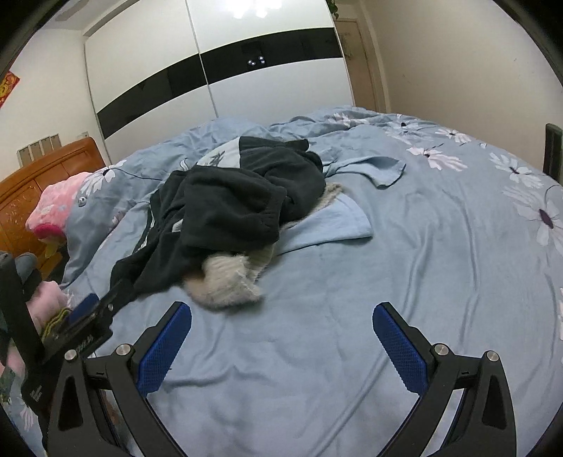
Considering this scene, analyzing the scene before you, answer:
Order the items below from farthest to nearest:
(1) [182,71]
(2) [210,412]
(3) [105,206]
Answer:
(1) [182,71] → (3) [105,206] → (2) [210,412]

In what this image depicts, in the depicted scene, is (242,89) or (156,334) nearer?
(156,334)

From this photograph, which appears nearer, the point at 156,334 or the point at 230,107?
the point at 156,334

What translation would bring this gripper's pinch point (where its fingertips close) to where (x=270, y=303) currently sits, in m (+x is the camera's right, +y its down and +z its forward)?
(-0.012, 0.031, 0.098)

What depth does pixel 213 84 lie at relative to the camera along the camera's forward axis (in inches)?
48.77

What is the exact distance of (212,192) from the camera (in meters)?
0.267

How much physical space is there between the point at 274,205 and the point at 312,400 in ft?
0.660

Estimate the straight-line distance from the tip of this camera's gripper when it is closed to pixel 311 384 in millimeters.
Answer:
84

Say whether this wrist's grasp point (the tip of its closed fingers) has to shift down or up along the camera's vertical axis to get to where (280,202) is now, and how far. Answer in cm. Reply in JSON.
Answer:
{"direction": "up", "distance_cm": 8.1}

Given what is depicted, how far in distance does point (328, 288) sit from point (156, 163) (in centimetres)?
66.6

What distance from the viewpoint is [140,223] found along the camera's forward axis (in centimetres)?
47.9

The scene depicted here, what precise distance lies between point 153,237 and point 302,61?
160.2 centimetres

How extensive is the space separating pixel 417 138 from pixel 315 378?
76.1 cm

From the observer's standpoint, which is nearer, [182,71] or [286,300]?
[286,300]

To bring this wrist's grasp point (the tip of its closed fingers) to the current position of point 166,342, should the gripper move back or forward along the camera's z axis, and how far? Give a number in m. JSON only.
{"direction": "back", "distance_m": 0.054}

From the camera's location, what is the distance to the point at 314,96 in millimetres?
1356

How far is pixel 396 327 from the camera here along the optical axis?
7.8cm

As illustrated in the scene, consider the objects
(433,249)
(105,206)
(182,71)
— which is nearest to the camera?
(433,249)

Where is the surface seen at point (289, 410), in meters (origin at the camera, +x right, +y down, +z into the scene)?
(0.007, 0.134, 0.133)

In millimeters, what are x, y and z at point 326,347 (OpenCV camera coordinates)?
(41, 96, 176)

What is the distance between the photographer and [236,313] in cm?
23.1

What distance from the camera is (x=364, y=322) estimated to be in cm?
18.3

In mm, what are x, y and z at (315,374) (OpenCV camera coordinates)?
(28, 109, 151)

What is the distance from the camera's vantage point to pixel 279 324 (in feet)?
0.679

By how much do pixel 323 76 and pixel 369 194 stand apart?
1534 mm

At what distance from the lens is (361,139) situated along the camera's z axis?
0.577m

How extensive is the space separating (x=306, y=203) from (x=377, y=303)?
160 mm
